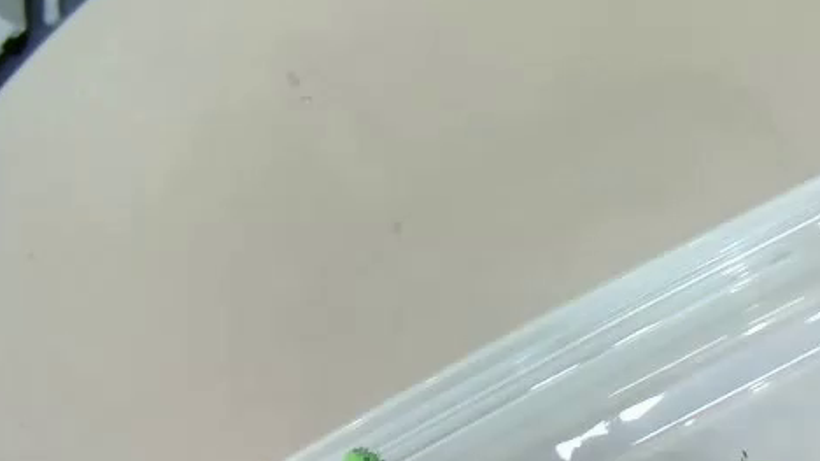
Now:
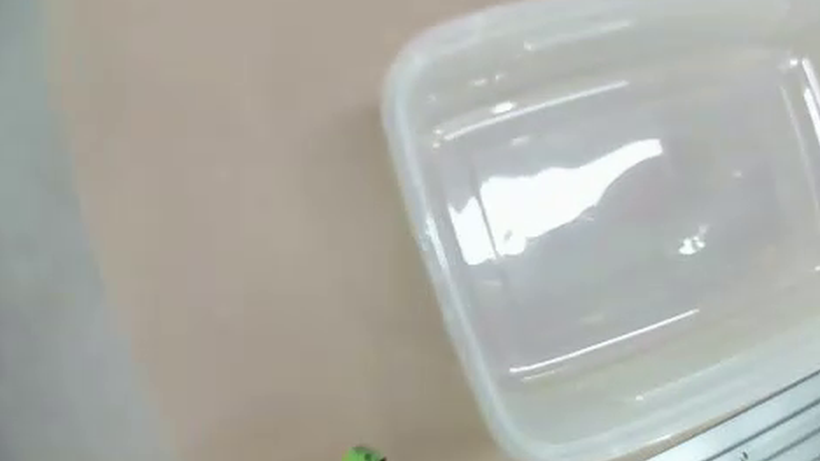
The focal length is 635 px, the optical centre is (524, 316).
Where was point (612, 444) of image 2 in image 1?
out of view
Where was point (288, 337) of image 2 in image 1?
out of view
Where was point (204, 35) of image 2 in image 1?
[58, 444]
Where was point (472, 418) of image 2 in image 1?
out of view
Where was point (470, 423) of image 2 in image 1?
out of view
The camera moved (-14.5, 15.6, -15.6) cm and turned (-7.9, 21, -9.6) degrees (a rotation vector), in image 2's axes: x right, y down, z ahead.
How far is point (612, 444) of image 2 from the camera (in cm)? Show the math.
Match in image 1: out of view, so can't triangulate
Estimated depth ≈ 29.6 cm
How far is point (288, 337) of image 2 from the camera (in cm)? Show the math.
Match in image 1: out of view, so can't triangulate
Estimated depth ≈ 34.8 cm
